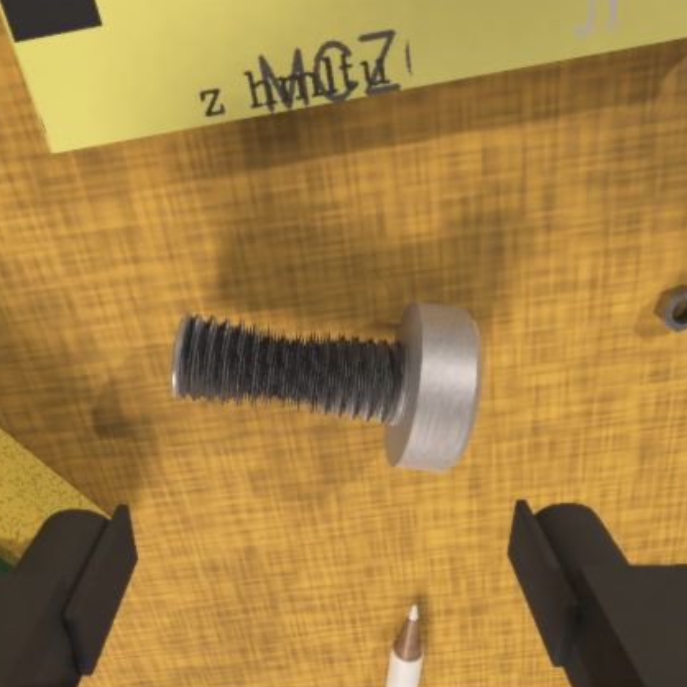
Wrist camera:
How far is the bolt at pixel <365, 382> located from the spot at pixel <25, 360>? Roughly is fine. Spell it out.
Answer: ninety millimetres
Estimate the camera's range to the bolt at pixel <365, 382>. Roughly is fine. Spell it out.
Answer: one hundred twenty-seven millimetres
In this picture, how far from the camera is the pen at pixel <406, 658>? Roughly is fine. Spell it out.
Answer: one hundred eighty-four millimetres
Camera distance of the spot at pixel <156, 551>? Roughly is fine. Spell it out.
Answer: one hundred seventy-six millimetres
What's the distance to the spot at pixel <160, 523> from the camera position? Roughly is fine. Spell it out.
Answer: one hundred seventy-two millimetres
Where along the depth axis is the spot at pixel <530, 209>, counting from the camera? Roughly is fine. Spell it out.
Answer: one hundred forty millimetres
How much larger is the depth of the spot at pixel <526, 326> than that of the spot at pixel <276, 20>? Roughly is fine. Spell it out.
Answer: forty-three millimetres
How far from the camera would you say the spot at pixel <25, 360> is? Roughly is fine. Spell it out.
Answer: one hundred fifty millimetres
